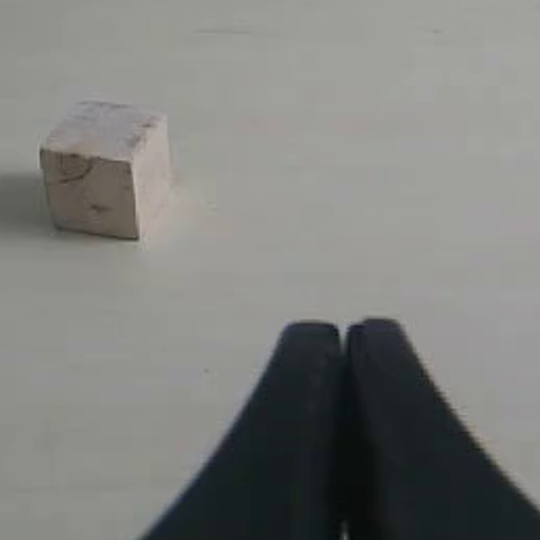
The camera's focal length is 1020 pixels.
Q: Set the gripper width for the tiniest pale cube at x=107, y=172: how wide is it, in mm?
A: It's about 51 mm across.
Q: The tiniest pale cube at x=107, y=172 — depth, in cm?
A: Somewhere near 40.0 cm.
